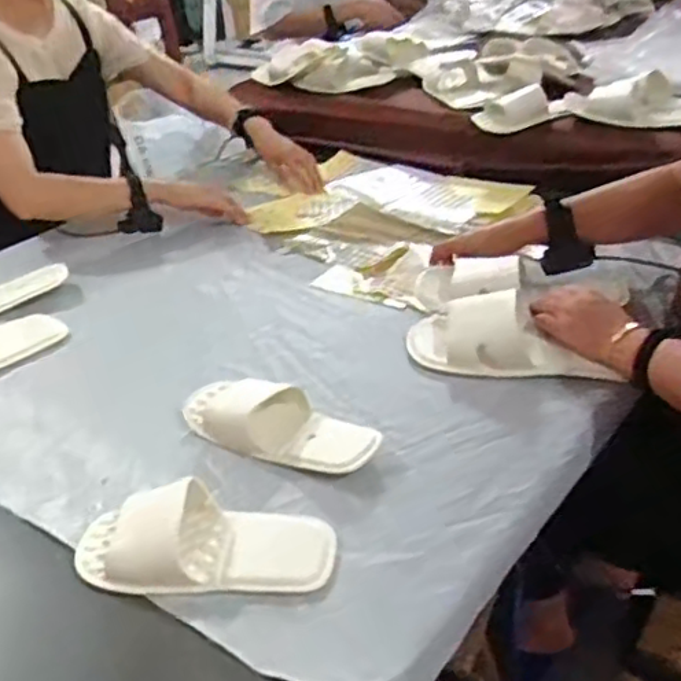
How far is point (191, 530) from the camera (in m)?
0.654
